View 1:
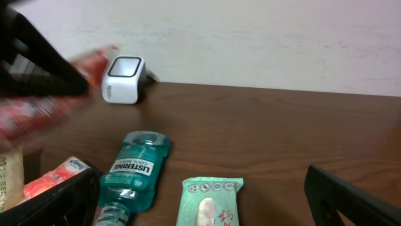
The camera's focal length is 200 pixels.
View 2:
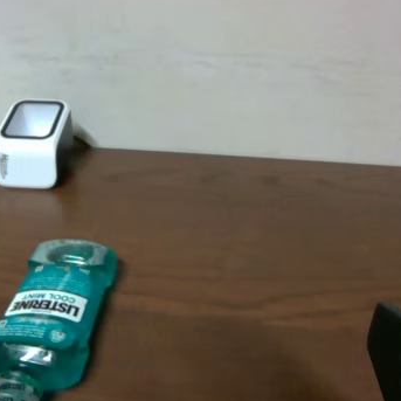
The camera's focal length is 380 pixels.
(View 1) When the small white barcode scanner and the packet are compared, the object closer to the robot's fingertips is the packet.
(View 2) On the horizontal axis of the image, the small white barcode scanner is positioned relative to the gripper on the left.
